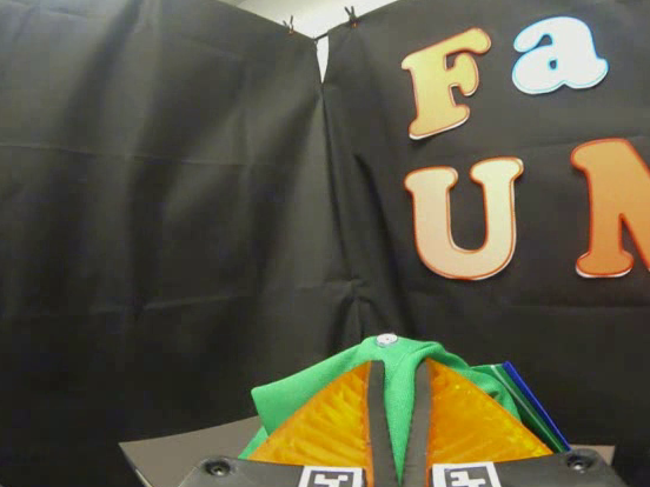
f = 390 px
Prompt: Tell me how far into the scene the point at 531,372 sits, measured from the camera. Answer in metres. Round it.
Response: 0.82 m

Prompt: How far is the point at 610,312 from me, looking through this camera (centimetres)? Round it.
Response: 66 cm

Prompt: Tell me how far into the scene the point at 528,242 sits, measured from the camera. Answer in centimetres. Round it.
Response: 81 cm

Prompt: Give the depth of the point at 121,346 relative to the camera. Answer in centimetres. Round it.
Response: 83 cm

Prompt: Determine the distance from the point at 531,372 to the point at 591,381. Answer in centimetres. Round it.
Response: 16 cm

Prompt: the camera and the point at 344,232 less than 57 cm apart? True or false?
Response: False

